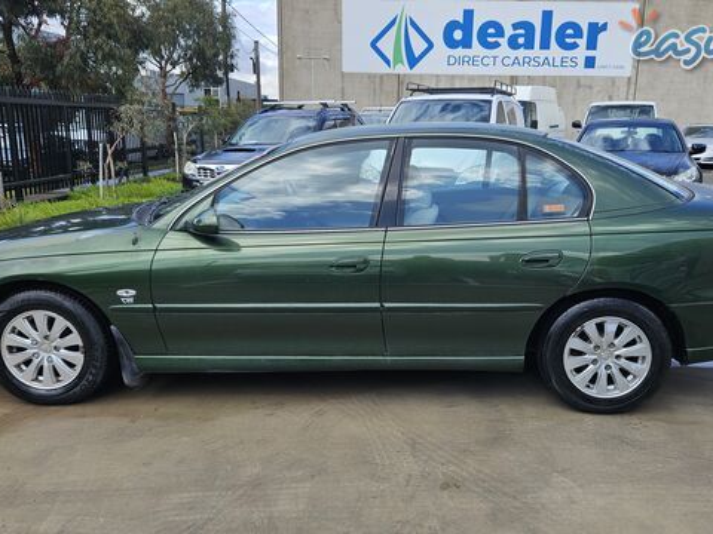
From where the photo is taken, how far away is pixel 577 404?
3.90 metres

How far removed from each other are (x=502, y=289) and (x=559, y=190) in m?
0.65

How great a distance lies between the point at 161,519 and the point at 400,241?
180cm

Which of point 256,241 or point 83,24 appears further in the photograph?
point 83,24

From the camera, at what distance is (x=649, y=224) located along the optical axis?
3740 millimetres

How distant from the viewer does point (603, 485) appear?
3175mm

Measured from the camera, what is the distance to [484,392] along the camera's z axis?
428cm

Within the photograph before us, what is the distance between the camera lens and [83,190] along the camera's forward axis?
12394 mm

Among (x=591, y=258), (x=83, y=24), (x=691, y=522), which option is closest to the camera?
(x=691, y=522)

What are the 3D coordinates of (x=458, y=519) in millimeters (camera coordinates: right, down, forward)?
(426, 1059, 2938)

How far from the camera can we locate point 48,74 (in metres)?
18.1

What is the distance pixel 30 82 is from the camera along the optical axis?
59.6 feet

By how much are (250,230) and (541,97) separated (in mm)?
15068

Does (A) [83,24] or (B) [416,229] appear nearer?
(B) [416,229]

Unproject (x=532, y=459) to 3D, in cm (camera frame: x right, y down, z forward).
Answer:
(86, 94, 343)

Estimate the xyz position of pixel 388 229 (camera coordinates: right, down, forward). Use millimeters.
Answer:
(176, -207, 3856)

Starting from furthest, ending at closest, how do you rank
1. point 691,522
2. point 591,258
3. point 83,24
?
point 83,24 → point 591,258 → point 691,522

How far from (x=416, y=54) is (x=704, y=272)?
23357 mm

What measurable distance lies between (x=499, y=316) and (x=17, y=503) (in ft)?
8.17

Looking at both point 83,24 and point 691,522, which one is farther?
point 83,24

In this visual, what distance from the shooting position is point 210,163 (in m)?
10.5

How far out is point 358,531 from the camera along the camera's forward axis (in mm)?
2874

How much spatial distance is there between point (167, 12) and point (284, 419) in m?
23.3
